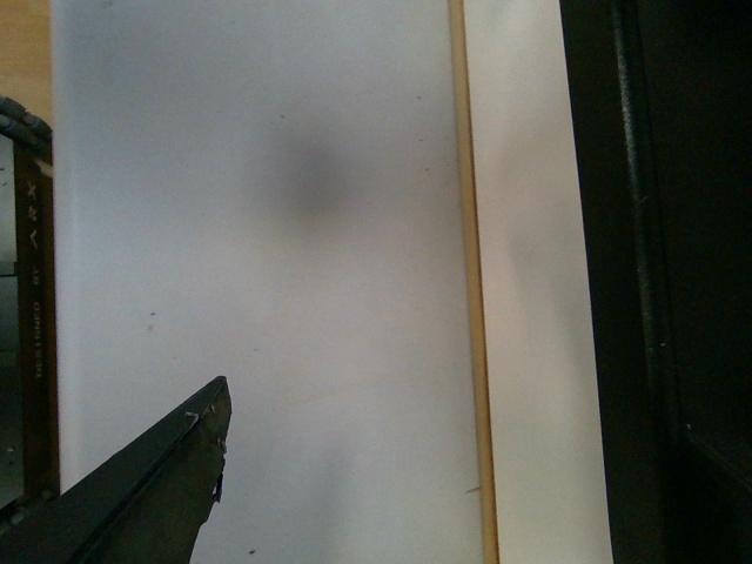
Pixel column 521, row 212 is 5 centimetres above the table.
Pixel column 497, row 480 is 2 centimetres above the table.
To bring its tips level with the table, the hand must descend 13 centimetres.
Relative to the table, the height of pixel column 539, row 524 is 5 centimetres.
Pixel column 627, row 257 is 16 centimetres above the table.
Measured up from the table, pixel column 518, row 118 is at 6 centimetres.
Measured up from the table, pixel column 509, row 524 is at 3 centimetres.
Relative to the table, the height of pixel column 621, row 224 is 16 centimetres.
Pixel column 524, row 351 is 5 centimetres above the table.
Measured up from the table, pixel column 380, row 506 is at 0 centimetres.
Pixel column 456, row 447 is 0 centimetres above the table.
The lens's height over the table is 22 centimetres.
